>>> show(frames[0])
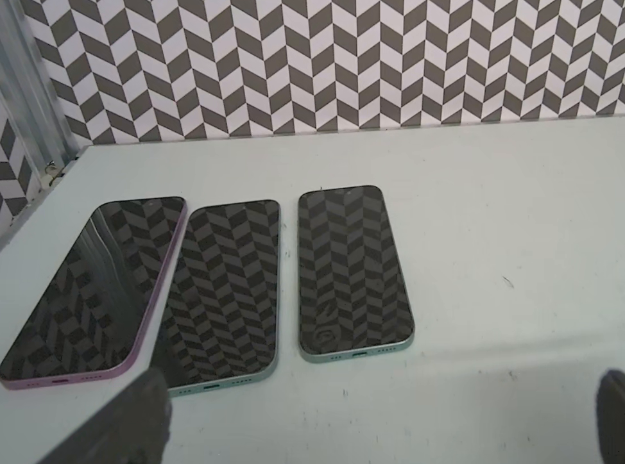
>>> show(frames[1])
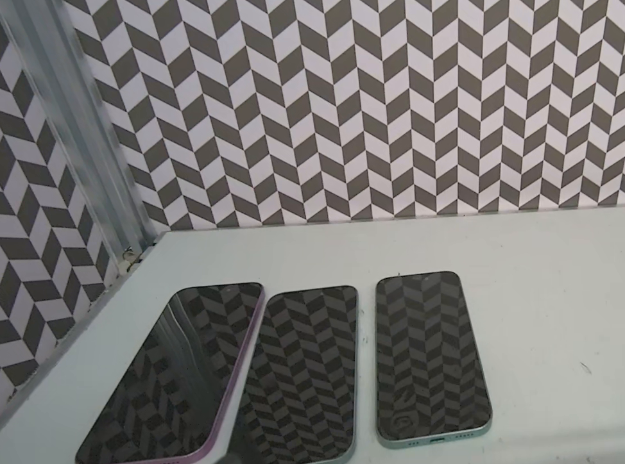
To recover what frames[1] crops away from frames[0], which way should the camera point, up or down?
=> Down.
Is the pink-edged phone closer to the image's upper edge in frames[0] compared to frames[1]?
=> Yes.
